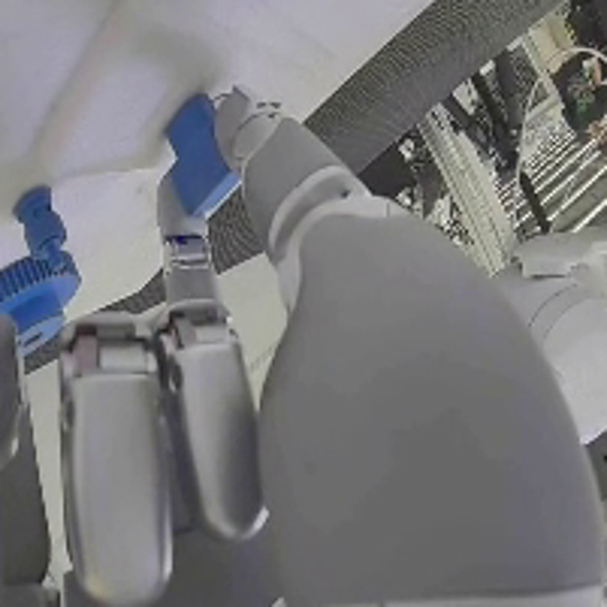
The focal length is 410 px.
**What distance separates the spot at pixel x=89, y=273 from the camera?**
Roughly 21.5 cm.

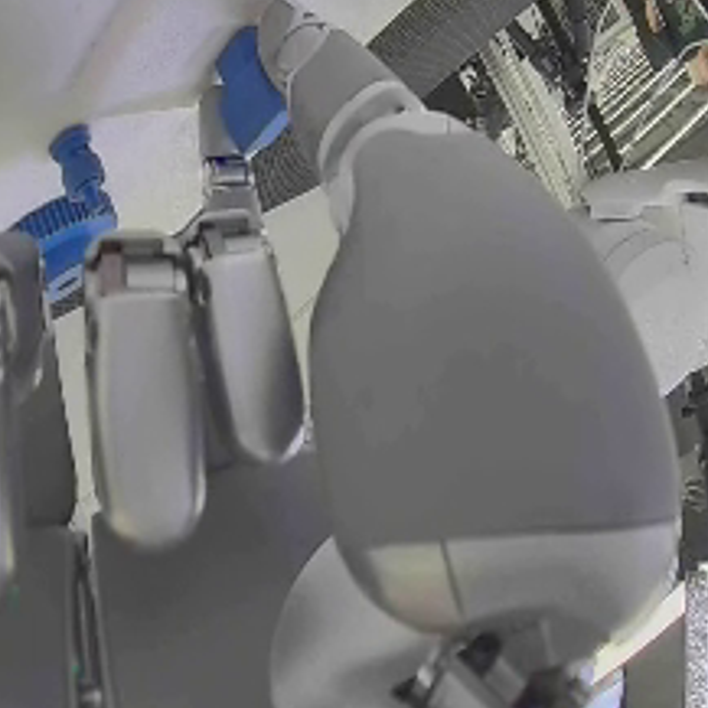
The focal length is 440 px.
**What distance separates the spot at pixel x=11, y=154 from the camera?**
Roughly 9.7 cm.

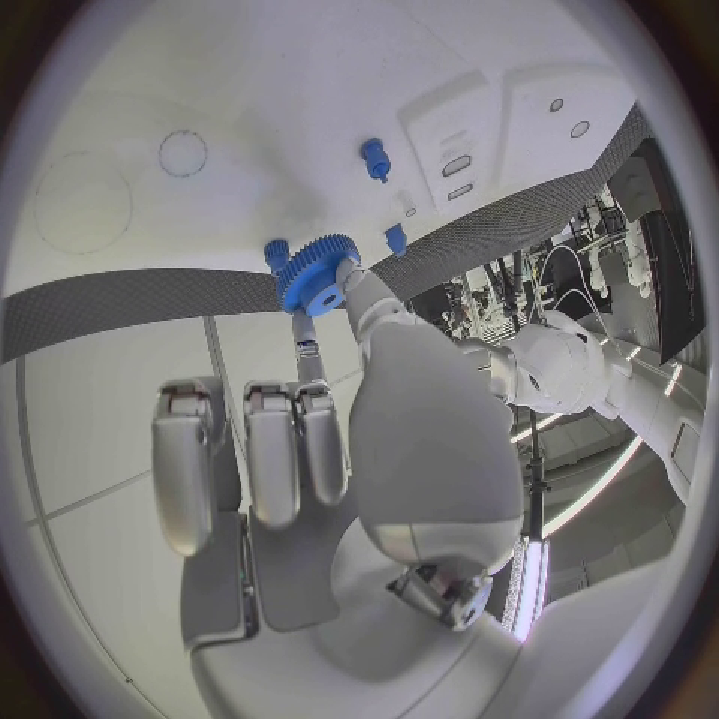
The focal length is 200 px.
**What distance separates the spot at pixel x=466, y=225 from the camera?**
Roughly 24.1 cm.

